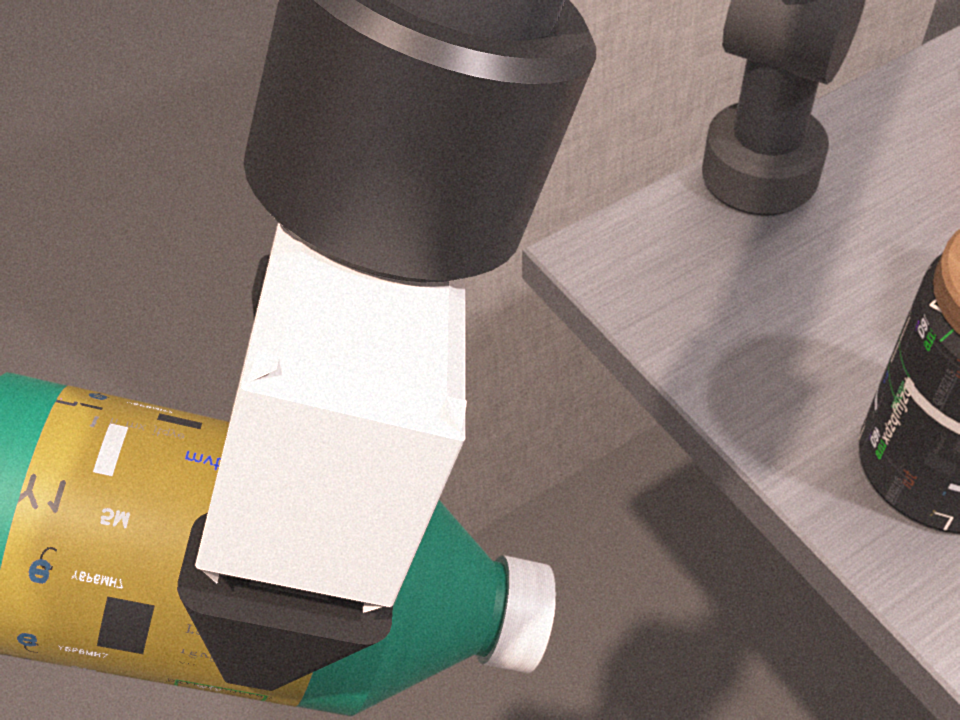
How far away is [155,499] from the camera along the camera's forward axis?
0.264m

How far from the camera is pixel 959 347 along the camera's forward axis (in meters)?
0.444

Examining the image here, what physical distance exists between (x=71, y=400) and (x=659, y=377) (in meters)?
0.364

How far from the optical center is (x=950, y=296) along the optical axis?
0.440m

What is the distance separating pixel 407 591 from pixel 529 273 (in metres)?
0.395

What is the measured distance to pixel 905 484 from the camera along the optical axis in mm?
512

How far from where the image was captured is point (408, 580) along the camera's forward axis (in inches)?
10.85

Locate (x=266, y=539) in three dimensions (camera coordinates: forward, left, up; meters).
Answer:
(0.205, 0.039, -0.033)

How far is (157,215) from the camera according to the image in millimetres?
1837

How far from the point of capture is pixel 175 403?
1.602 meters

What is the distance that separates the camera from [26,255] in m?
1.791

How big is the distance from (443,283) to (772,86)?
0.436 meters

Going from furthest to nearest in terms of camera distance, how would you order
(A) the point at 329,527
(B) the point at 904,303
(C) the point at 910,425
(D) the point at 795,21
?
1. (B) the point at 904,303
2. (D) the point at 795,21
3. (C) the point at 910,425
4. (A) the point at 329,527

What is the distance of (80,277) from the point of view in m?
1.758

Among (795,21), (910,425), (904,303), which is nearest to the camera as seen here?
(910,425)

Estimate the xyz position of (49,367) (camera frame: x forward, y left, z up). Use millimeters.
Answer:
(1649, 628, -11)

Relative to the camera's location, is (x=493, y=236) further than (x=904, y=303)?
No

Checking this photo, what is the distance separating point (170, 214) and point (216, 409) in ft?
1.357

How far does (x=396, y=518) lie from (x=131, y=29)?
215.6cm

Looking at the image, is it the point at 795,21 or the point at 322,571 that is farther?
the point at 795,21

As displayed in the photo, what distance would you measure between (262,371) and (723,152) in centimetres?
50.2

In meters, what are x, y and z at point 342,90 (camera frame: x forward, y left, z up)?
(0.188, 0.023, 0.045)
